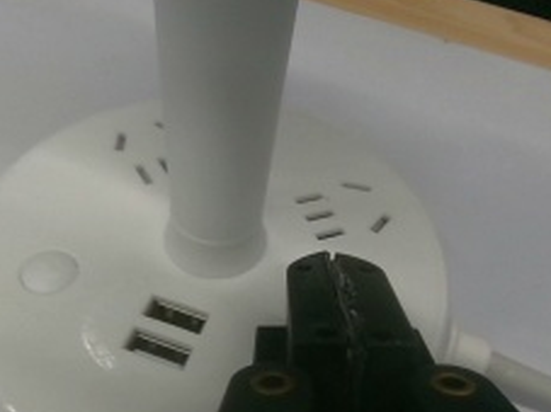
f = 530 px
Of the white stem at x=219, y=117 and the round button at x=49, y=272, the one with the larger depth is the round button.
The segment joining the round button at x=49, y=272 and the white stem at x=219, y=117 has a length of 5.6 cm.
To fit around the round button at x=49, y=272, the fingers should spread 1.3 cm.
